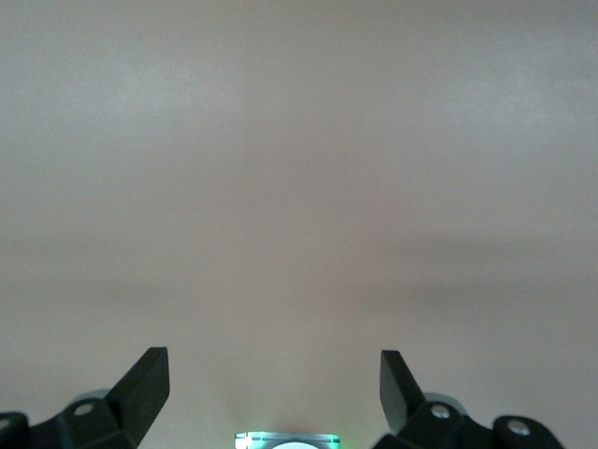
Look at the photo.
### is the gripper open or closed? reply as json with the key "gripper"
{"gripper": "open"}

### Judge whether point column 553, row 199 lies more than 90 cm away from the camera. Return a boolean.
false

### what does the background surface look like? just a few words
plain, pale grey, slightly shiny

### Is point column 257, row 427 at less than 30 cm from the camera? Return a boolean.
false

### Estimate how far from the lens the table at pixel column 276, row 393 is. In cm, please.
65.2 cm

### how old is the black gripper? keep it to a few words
can't tell from the photo

